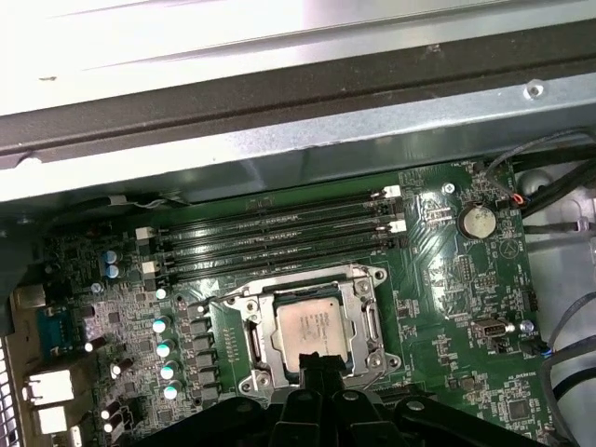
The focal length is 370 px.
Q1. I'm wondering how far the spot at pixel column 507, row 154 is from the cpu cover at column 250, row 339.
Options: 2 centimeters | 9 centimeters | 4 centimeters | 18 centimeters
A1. 18 centimeters

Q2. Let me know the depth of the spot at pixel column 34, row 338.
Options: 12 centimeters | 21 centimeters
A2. 21 centimeters

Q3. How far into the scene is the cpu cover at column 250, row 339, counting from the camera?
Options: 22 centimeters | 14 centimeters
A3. 22 centimeters

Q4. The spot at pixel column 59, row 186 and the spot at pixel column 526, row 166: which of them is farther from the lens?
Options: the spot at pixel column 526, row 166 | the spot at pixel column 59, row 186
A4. the spot at pixel column 526, row 166

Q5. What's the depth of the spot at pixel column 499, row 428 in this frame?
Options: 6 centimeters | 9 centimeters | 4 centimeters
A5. 9 centimeters

